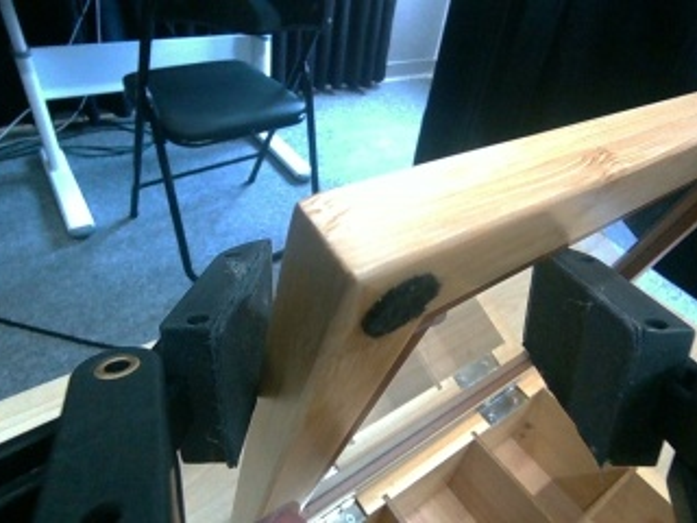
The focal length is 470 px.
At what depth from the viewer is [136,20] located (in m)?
1.60

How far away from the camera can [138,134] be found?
1146 millimetres

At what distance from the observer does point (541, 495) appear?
0.33m

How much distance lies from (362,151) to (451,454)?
174.5cm

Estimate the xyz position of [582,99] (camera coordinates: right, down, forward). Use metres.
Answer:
(0.670, -0.464, 1.330)

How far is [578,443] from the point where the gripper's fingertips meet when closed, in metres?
0.27

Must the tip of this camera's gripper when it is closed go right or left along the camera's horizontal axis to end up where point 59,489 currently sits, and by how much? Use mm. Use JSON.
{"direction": "left", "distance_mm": 43}

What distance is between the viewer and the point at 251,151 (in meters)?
1.77

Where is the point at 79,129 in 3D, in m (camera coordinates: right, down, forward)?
(-0.994, -0.488, 1.762)

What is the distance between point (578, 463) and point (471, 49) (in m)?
1.21

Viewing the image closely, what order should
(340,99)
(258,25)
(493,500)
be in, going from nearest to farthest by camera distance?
(493,500), (258,25), (340,99)

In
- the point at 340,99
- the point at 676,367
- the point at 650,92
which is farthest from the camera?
the point at 340,99

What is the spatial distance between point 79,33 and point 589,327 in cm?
188.5

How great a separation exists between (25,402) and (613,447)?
1.288 ft

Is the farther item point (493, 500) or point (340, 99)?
point (340, 99)

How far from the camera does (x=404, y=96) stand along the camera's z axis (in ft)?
7.88

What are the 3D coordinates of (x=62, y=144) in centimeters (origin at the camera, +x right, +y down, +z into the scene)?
(-100.9, -41.1, 168.1)

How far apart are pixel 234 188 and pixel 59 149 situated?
0.54 metres

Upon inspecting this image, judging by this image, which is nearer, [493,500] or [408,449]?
[408,449]

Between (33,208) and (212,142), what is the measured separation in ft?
2.37

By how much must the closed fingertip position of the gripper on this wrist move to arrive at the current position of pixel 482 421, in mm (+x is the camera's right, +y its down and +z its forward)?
(71, 92, 178)

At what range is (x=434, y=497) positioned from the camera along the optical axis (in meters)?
0.31

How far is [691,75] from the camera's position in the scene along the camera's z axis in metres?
1.12

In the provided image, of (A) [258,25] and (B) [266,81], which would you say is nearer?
(A) [258,25]

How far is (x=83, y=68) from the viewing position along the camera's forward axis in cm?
143.2

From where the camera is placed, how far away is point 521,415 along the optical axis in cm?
32.4

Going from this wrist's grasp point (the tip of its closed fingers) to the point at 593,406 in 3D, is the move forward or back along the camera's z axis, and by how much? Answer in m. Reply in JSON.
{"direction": "back", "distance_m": 0.033}
